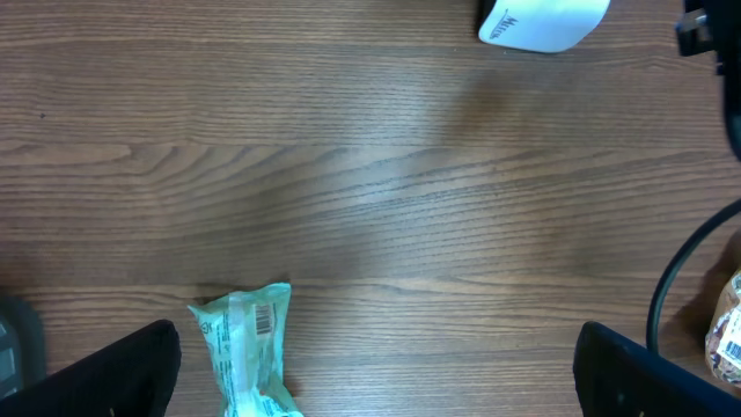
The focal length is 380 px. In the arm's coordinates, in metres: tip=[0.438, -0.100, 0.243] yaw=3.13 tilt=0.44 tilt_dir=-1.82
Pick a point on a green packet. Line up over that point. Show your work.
Green packet: at (240, 319)
Spot straight below the gripper: (341, 239)
Error right in the picture ≈ -0.083 m
Error up in the picture ≈ -0.063 m
Picture right, in the arm's axes = (cos(yaw), sin(yaw)) = (cos(3.13), sin(3.13)) = (-1.000, 0.012)
Picture up, in the arm's axes = (-sin(yaw), cos(yaw)) = (-0.012, -1.000)
Move = error right × picture right + error up × picture up = -0.083 × (-1.000, 0.012) + (-0.063) × (-0.012, -1.000) = (0.084, 0.062) m
Target = tip + move = (0.438, -0.100) + (0.084, 0.062) = (0.522, -0.038) m
Distance to move = √(0.084² + 0.062²) = 0.104 m
Lined up before moving (within 0.02 m)? 0.104 ≥ 0.02, so no
